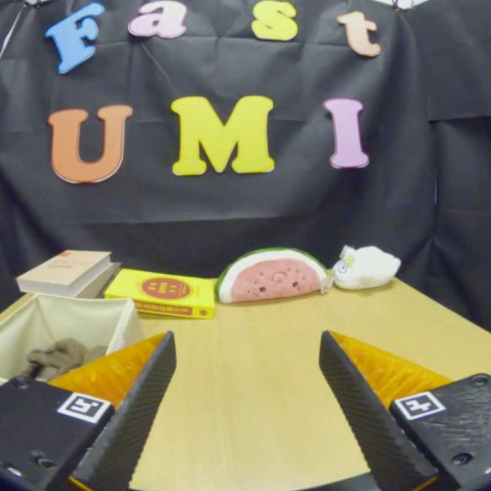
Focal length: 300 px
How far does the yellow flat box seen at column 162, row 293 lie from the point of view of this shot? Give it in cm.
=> approx. 67.3 centimeters
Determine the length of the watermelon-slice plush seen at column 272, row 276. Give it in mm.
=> approx. 284 millimeters
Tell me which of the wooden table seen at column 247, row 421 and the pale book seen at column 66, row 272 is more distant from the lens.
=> the pale book
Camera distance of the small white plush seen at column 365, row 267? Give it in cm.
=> approx. 76.1 centimeters
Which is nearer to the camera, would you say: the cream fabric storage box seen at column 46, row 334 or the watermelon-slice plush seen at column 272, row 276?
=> the cream fabric storage box
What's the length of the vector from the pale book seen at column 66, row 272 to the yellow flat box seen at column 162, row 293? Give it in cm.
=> approx. 26.3 centimeters
